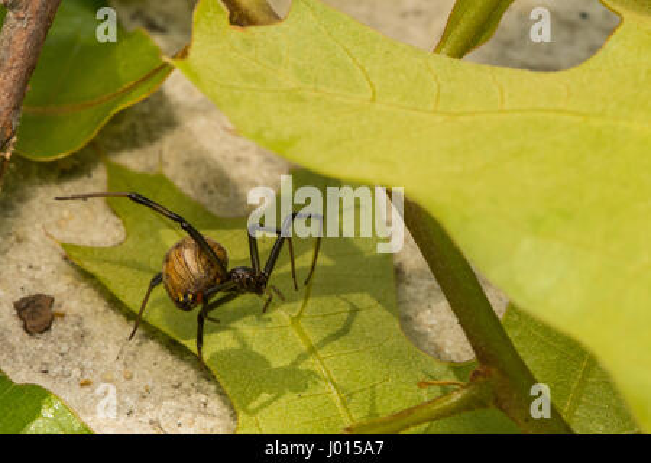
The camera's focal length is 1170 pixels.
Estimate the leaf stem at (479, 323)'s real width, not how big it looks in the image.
0.5 centimetres
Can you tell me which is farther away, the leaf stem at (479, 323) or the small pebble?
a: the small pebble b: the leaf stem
a: the small pebble
